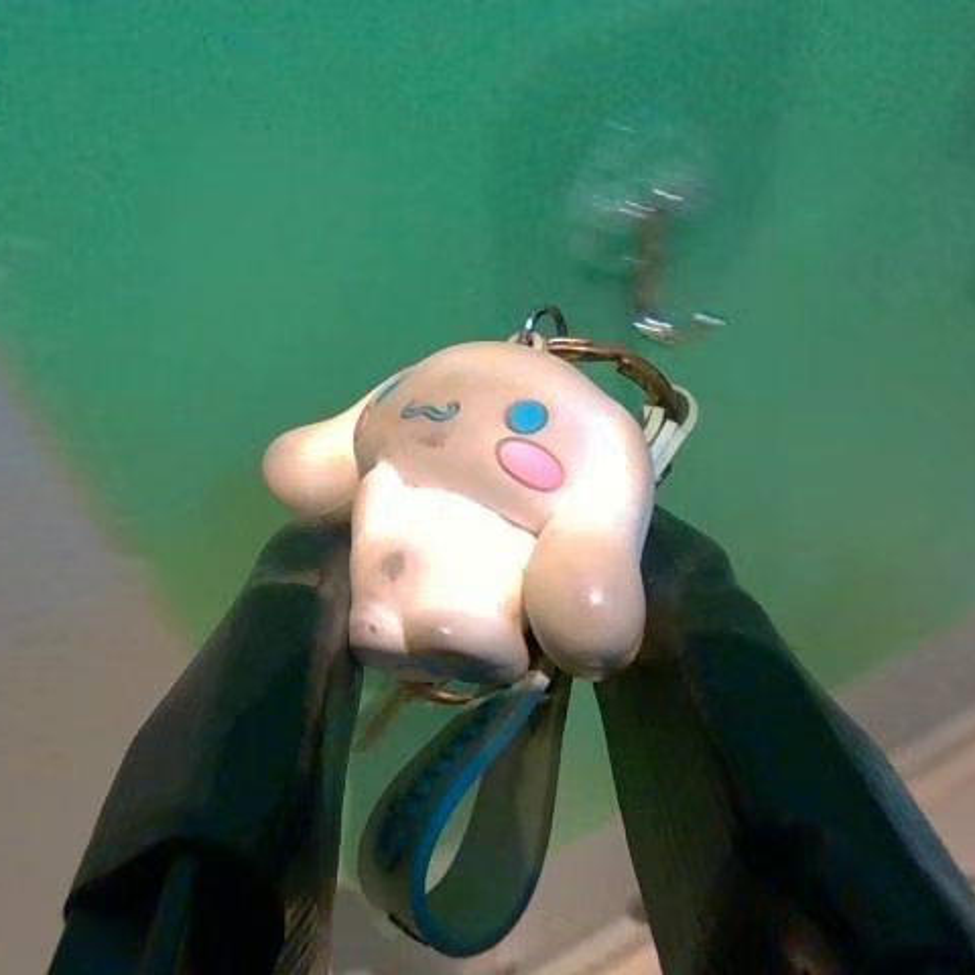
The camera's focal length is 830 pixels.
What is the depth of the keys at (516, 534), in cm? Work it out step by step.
Physical size ≈ 3.7 cm
Endpoints: (445, 349), (570, 675)
Apparent size = √((570 − 445)² + (675 − 349)²) = 349 px
Distance = focal length × physical size / apparent size = 830 × 3.7 / 349 = 8.8 cm
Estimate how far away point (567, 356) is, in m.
0.11
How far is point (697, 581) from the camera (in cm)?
7.7
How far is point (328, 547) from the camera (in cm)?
8.5
